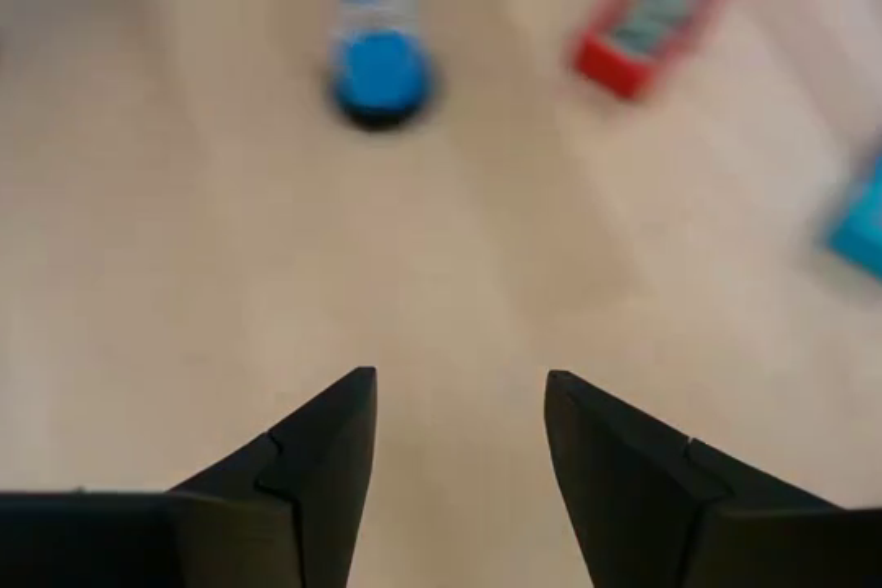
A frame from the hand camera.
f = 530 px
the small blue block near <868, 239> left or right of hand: right
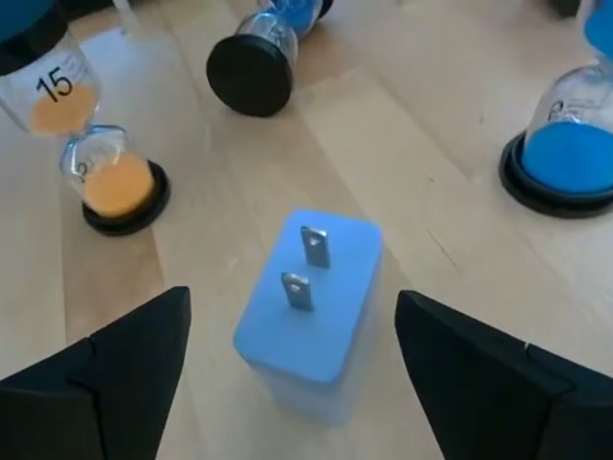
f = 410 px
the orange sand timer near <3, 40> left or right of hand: left
